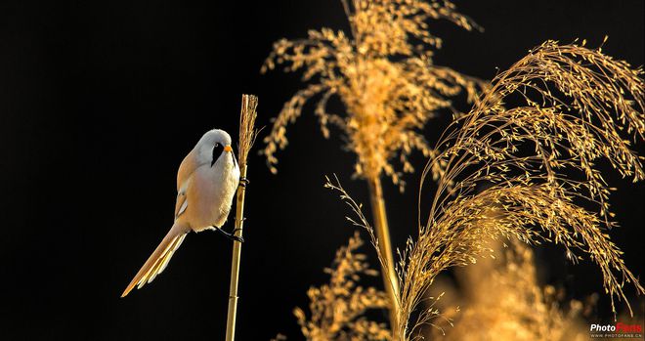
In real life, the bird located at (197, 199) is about 157 mm long.
